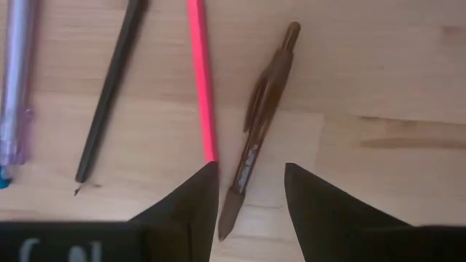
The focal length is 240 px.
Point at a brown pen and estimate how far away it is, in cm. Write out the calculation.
Location: (256, 127)
Opposite edges: (243, 126), (265, 134)
Size in pixels = sqrt((265 - 243)^2 + (134 - 126)^2) = 23 px
Actual size: about 1.3 cm
Distance = focal length * actual size / size in pixels = 240 * 1.3 / 23 = 13.6 cm
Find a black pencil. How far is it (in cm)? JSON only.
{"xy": [109, 86], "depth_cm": 13.2}
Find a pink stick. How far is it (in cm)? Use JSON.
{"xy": [202, 80], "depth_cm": 12.6}
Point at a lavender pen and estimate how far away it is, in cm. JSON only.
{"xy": [15, 80], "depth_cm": 13.4}
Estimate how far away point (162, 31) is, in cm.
12.1
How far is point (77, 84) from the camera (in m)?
0.136
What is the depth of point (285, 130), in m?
0.135
